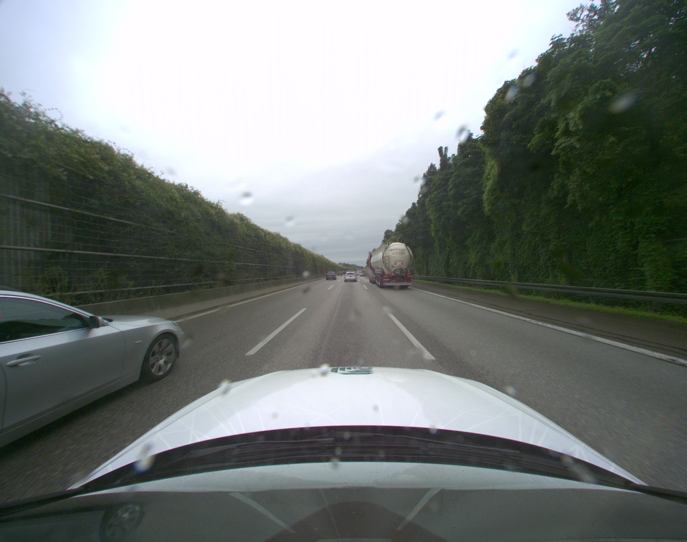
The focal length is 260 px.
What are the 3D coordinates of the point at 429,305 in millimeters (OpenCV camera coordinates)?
(3489, 1530, 11091)

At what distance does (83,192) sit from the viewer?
671 cm

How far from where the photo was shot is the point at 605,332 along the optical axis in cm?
603

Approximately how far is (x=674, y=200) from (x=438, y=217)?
1642 centimetres

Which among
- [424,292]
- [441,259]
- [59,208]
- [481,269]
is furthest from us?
[441,259]

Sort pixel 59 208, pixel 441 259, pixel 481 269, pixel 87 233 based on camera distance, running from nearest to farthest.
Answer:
pixel 59 208 < pixel 87 233 < pixel 481 269 < pixel 441 259

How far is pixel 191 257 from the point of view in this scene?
35.7ft

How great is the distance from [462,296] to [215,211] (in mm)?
13520

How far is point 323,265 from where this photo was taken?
5928cm

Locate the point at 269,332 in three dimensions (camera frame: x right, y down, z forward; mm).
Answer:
(-1982, 1567, 6444)

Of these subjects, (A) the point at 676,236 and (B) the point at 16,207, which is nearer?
(B) the point at 16,207

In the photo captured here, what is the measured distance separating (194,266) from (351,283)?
20775 millimetres

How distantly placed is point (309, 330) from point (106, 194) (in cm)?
675

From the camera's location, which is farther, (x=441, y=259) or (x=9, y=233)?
(x=441, y=259)

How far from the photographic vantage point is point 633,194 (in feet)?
31.1

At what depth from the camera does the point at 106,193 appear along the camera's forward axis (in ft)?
23.3

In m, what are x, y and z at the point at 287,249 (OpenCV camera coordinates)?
(-6.21, -1.95, 26.09)

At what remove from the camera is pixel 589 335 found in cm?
564

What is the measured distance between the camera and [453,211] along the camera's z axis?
21741mm

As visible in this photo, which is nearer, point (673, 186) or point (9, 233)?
point (9, 233)

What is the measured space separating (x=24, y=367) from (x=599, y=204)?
630 inches

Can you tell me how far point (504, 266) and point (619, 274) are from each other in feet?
24.7

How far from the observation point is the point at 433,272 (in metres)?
35.5
